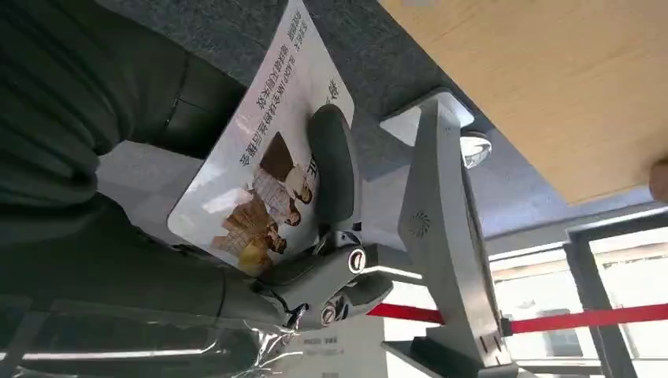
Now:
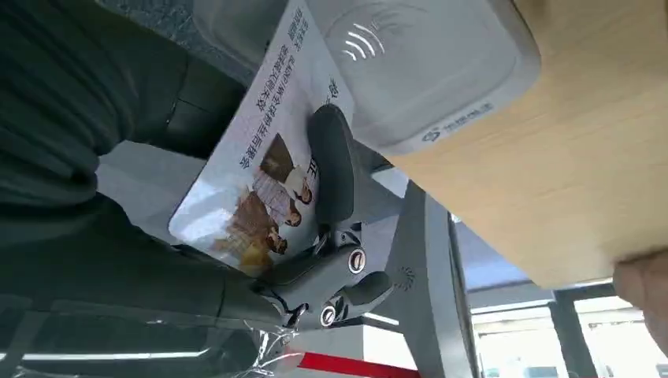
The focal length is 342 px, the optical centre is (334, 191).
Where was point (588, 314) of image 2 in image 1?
[602, 254]
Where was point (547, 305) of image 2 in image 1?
[561, 248]
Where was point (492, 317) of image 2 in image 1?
[508, 263]
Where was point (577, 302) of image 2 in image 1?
[592, 242]
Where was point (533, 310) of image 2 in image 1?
[548, 254]
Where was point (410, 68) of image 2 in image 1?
out of view
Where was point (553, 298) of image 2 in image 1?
[568, 239]
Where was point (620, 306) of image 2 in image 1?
[635, 244]
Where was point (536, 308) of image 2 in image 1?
[550, 251]
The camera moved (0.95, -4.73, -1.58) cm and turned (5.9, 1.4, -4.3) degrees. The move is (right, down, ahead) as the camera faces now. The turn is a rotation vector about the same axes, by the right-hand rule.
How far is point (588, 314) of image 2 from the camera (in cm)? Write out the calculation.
In image 1: (602, 254)
Lens distortion: small
With the camera's turn undone = (602, 254) rotated by (-5.9, -1.4, 4.3) degrees = (589, 310)
Disparity in y = 310 - 314 = -4 px, too small to triangulate
Depth by eye ~ 283.9 cm
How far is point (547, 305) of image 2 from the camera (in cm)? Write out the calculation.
In image 1: (561, 248)
Lens distortion: small
With the camera's turn undone = (561, 248) rotated by (-5.9, -1.4, 4.3) degrees = (548, 301)
Disparity in y = 301 - 305 = -4 px, too small to triangulate
Depth by eye ~ 295.6 cm
